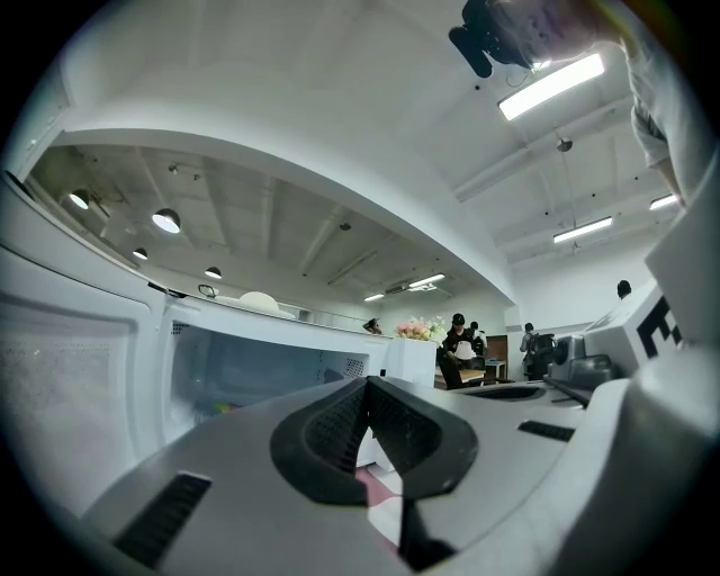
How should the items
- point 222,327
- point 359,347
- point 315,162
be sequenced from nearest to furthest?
point 222,327 < point 359,347 < point 315,162

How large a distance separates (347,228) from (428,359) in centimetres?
283.3

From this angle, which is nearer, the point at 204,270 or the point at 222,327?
the point at 222,327

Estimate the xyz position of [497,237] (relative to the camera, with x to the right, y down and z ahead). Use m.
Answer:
(3.016, -1.193, 3.086)

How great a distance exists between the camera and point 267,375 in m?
0.38

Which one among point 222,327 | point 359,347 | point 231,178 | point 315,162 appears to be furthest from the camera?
point 231,178

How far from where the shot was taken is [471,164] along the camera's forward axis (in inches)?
75.00

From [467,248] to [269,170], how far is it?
104.91 inches

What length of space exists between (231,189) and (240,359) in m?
3.57

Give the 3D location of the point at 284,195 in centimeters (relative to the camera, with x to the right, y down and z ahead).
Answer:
(-139.9, -173.9, 266.2)

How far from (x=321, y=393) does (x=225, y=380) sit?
0.43 m

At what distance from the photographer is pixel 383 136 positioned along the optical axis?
1683 mm

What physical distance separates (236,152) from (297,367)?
1556mm

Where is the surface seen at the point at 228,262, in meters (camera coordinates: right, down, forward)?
(-3.922, -0.855, 4.235)

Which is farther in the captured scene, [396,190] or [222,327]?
[396,190]

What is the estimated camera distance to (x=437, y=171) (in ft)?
7.12

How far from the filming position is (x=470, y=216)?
2625 millimetres

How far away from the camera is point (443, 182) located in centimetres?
228.2

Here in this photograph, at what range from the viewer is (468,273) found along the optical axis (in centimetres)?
241.1

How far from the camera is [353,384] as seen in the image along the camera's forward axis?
101 millimetres

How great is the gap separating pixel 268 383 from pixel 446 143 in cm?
296.3

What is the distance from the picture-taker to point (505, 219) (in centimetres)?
257.9

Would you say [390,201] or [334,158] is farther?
[390,201]
